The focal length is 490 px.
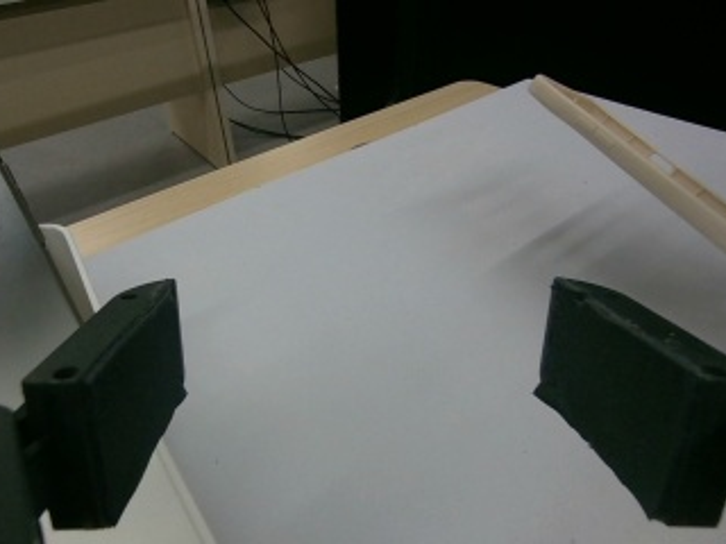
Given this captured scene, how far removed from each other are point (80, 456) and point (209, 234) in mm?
351

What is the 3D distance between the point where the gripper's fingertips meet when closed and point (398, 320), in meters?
0.21

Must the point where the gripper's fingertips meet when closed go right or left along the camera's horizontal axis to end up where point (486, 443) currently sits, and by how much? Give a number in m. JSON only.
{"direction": "right", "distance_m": 0.062}

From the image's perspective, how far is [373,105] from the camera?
1629 millimetres

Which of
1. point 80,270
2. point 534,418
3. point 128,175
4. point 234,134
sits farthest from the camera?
point 234,134

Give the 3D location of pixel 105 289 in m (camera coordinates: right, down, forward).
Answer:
(-0.190, 0.013, 0.348)

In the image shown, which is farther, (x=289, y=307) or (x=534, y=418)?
(x=289, y=307)

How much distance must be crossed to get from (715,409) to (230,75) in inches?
71.18

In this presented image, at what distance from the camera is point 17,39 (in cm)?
124.9

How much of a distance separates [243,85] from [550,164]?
2125 millimetres

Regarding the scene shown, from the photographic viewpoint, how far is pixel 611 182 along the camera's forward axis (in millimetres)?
445

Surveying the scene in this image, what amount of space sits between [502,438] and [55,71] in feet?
5.23

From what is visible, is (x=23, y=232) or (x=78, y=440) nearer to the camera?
(x=78, y=440)

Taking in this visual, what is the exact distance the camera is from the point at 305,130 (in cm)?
206.6

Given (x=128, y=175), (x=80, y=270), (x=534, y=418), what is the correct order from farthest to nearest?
(x=128, y=175) > (x=534, y=418) > (x=80, y=270)

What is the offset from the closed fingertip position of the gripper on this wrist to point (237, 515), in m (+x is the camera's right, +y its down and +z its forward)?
(-0.059, 0.106, 0.110)

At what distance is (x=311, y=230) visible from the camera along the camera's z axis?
401mm

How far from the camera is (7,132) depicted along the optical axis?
4.416ft

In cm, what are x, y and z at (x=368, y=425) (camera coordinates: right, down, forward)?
(0.2, 8.1, 26.2)

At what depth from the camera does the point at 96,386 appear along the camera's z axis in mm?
64

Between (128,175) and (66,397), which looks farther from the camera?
(128,175)

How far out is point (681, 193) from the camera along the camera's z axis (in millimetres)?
259

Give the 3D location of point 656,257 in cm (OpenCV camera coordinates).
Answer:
(20.9, -1.1, 36.8)

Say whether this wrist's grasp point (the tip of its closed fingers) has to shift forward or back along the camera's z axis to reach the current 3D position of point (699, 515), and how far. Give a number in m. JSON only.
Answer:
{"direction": "back", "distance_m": 0.039}

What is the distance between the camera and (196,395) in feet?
0.90

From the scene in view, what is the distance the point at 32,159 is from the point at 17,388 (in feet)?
7.38

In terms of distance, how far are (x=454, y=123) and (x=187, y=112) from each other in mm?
1620
